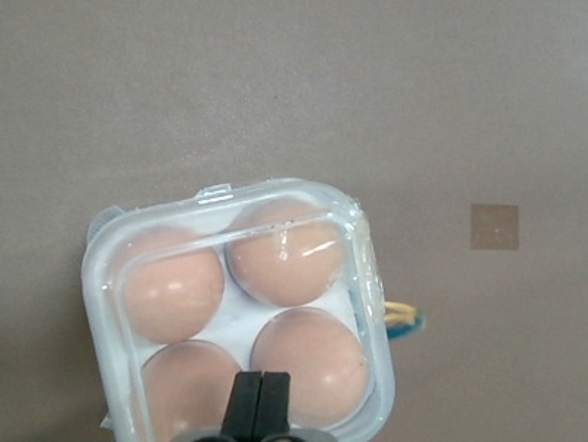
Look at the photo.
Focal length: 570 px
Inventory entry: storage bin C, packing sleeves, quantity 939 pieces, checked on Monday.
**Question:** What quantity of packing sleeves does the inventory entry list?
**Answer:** The entry lists 939 pieces.

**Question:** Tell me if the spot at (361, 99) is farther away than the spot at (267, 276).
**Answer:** yes

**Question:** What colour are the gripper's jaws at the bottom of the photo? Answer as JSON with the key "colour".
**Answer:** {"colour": "black"}

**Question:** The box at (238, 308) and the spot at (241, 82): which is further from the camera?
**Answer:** The spot at (241, 82) is more distant.

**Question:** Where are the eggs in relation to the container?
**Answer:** The eggs are inside the container.

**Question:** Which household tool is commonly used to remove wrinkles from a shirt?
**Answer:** A clothes iron

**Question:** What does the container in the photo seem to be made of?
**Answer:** It seems to be made of clear plastic.

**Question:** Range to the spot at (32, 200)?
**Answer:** 22.7 centimetres from the camera.

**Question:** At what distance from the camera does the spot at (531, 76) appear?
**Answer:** 30.3 centimetres.

